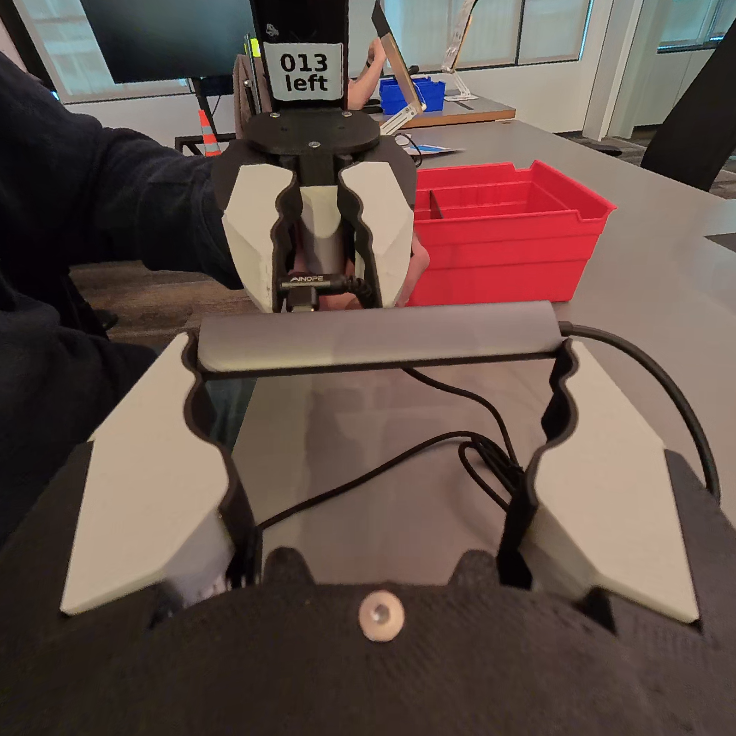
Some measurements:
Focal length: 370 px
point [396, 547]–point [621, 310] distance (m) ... 0.339
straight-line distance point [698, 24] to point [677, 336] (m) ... 6.055
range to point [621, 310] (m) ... 0.379
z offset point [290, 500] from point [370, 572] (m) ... 0.039
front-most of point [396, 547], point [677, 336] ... point [396, 547]
